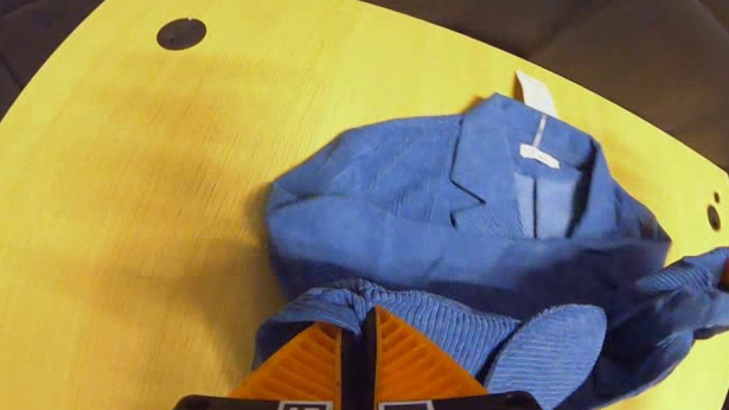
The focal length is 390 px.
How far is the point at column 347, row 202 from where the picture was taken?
About 10.5 inches.

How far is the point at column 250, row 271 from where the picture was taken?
About 10.9 inches.

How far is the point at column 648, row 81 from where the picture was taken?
About 15.5 inches.

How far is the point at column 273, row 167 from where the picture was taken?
About 12.4 inches.

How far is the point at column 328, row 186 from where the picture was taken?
About 11.6 inches.

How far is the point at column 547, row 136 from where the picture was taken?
About 15.5 inches.

